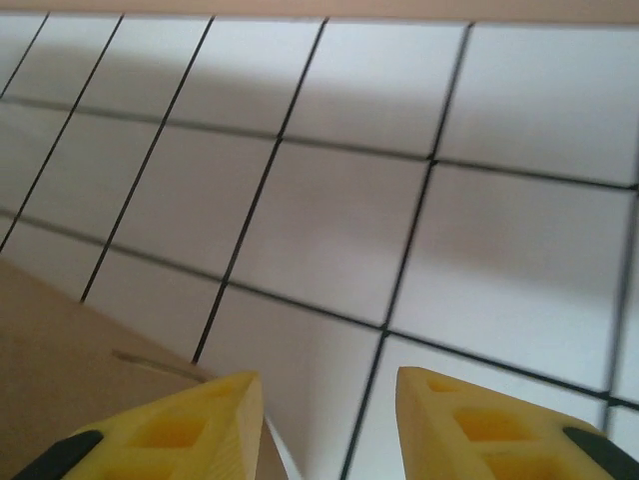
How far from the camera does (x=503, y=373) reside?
0.597 ft

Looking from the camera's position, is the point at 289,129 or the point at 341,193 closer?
the point at 341,193

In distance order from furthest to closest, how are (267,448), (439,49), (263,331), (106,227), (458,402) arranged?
(106,227)
(439,49)
(263,331)
(267,448)
(458,402)

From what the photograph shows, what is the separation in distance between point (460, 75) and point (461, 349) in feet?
0.53

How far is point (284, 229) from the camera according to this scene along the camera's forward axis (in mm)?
238

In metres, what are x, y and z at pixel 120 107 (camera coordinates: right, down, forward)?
(-0.160, -0.110, 0.314)

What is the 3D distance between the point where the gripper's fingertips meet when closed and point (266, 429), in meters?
0.13

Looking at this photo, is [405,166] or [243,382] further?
[405,166]

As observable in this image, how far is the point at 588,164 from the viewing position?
0.655 ft

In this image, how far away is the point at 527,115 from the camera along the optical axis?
0.711ft

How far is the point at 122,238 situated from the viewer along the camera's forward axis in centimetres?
27.1

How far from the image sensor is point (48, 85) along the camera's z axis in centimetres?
35.0

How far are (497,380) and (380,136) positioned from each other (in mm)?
148

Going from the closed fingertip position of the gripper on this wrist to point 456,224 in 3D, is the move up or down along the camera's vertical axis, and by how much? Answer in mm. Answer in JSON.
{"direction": "up", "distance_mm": 45}

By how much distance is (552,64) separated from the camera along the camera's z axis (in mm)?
222

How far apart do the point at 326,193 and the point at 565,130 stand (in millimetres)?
134

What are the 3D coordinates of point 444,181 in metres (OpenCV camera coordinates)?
(0.070, -0.035, 0.219)

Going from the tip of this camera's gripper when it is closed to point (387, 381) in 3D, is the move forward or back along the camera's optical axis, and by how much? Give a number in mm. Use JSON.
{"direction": "forward", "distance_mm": 102}

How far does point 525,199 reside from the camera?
20.3 cm

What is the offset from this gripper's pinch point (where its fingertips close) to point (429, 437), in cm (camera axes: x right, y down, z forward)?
(1.6, -0.3, -2.9)

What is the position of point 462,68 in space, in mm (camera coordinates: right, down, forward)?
(87, -106, 237)

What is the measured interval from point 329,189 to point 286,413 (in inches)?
5.01

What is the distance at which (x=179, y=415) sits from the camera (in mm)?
71

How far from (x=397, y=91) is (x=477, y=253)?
11.4 cm

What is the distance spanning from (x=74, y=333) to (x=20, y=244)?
0.323 ft

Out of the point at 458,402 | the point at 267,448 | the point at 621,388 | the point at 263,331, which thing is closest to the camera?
the point at 458,402

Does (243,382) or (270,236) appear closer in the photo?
(243,382)
